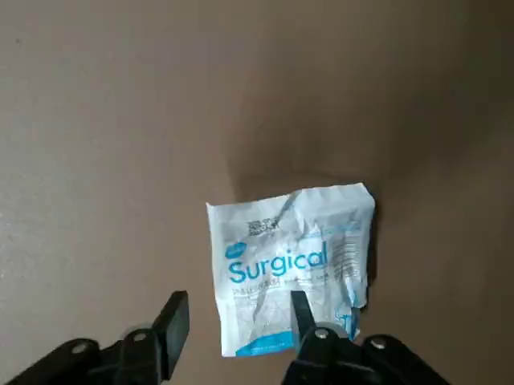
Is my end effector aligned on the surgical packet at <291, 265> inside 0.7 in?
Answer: No.
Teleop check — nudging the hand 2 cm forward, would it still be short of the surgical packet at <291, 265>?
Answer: No.
